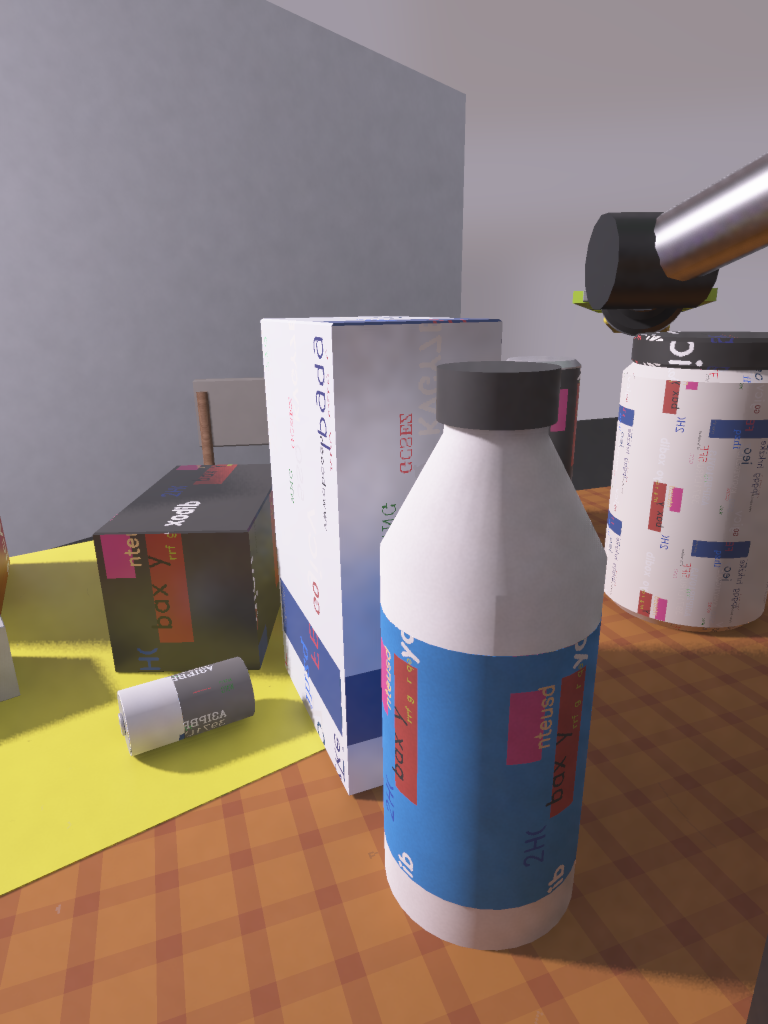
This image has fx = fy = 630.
The battery at 185,705 sits 9.8 inches from the camera.
The distance between the camera and the jar at 691,481 comes out to 12.3 inches.
The distance separating the bottle at 488,664 and the box at 192,570 is roughly 7.3 inches.
Point 606,597 lies at a distance from the battery at 185,705 of about 9.9 inches.
The bottle at 488,664 has a depth from the camera of 5.8 inches.
The camera sees the box at 192,570 at a depth of 11.5 inches.
